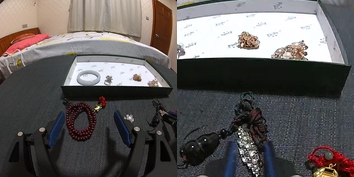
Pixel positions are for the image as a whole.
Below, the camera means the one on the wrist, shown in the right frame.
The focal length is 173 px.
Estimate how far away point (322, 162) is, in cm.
10.7
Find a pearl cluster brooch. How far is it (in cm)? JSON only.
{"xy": [291, 51], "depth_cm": 17.9}
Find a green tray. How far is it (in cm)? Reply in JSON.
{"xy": [222, 76], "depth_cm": 16.8}
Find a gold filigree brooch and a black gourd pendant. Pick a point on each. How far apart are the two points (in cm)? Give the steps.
Gold filigree brooch: pixel (249, 40), depth ≈ 21.3 cm
Black gourd pendant: pixel (200, 149), depth ≈ 12.2 cm
Difference across the image ≈ 12.1 cm
Depth difference = 21.3 − 12.2 = 9.1 cm
Total distance = √(difference across the image² + depth difference²) = √(12.1² + 9.1²) = 15.1 cm
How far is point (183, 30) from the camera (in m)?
0.292
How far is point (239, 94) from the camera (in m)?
0.170
